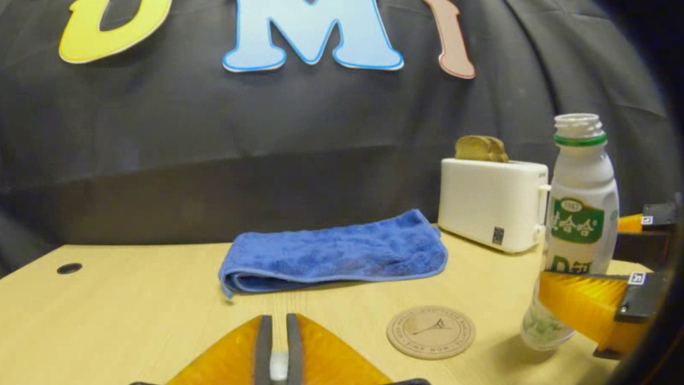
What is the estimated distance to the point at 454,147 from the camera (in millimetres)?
677

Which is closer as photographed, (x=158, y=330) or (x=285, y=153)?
(x=158, y=330)

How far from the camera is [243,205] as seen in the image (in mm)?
555

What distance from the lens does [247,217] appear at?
1.847ft

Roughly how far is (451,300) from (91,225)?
754 mm

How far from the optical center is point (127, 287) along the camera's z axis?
30.9 cm

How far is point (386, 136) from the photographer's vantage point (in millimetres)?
614

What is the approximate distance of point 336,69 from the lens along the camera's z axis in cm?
55.0

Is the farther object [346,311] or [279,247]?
[279,247]

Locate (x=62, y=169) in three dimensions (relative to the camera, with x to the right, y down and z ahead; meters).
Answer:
(-0.635, -0.074, 0.383)

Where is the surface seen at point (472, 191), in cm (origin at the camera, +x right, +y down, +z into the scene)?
(26.7, -0.5, 51.0)

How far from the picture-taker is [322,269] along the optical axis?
1.222ft

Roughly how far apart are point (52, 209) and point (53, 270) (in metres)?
0.22

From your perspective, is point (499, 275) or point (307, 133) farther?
point (307, 133)

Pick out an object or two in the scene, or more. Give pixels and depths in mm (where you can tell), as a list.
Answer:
- bottle [579, 179]
- white toaster [492, 203]: 460 mm
- folded blue towel [333, 252]: 420 mm
- round cork coaster [430, 332]: 240 mm
- small white lid knob [278, 366]: 88 mm

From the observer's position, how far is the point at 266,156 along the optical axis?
0.55 metres

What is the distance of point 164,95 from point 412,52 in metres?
0.59

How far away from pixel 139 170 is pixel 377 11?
0.72 metres
